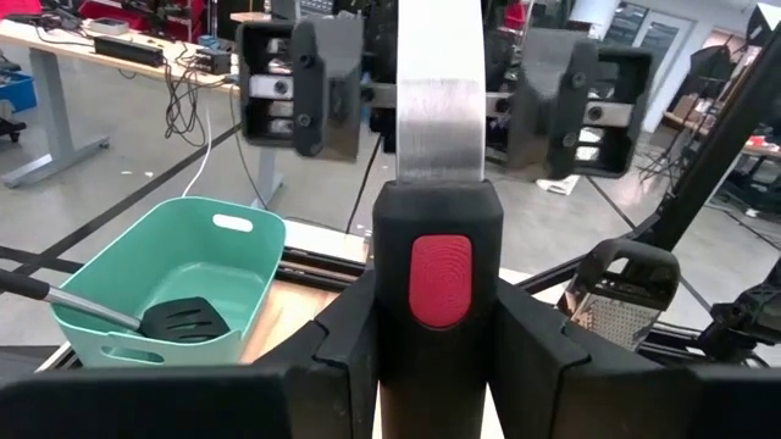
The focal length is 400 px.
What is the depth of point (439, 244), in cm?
7.6
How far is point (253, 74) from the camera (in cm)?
18.6
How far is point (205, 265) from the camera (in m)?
0.63
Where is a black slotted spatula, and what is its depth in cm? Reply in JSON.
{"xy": [183, 321], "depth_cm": 51.7}
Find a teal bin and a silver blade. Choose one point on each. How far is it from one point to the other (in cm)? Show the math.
Teal bin: at (201, 248), depth ≈ 62.6 cm
Silver blade: at (441, 66), depth ≈ 7.8 cm
Difference in the image plane ≈ 32.3 cm
Depth difference = 62.6 − 7.8 = 54.8 cm
Straight-line distance = √(difference in the image plane² + depth difference²) = √(32.3² + 54.8²) = 63.6 cm
